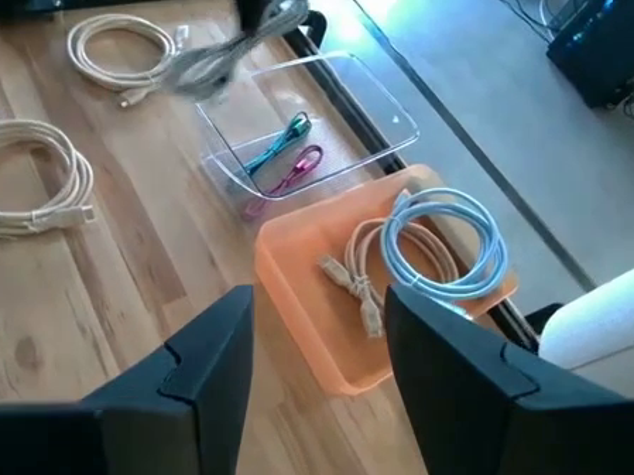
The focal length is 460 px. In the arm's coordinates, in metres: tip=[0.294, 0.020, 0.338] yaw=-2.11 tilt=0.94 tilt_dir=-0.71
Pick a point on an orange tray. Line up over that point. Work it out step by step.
Orange tray: pixel (304, 236)
Where the gripper would land: (204, 455)
Error right in the picture: about 0.096 m
Error up in the picture: about 0.238 m
Picture right, in the arm's axes = (cos(yaw), sin(yaw)) = (cos(-2.11), sin(-2.11)) = (-0.513, -0.858)
Picture up, in the arm's axes = (-sin(yaw), cos(yaw)) = (0.858, -0.513)
Move = error right * picture right + error up * picture up = 0.096 * (-0.513, -0.858) + 0.238 * (0.858, -0.513) = (0.155, -0.204) m
New position = tip + move = (0.294, 0.020) + (0.155, -0.204) = (0.449, -0.184) m
Length of the move = sqrt(0.155^2 + (-0.204)^2) = 0.256 m
Lined up to begin with (within 0.02 m)? 0.256 >= 0.02, so no
